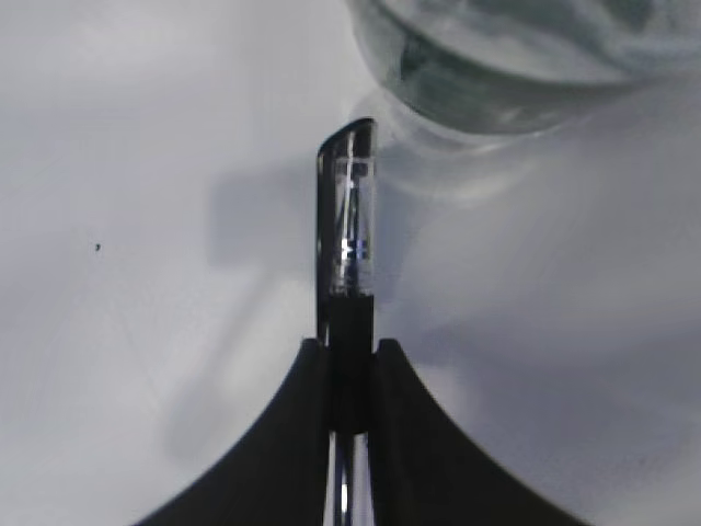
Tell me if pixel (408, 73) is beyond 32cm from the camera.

Nope

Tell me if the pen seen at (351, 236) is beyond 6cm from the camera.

Yep

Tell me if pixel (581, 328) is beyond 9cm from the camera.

Yep

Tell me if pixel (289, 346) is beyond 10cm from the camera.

Yep

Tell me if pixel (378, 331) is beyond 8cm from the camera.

Yep

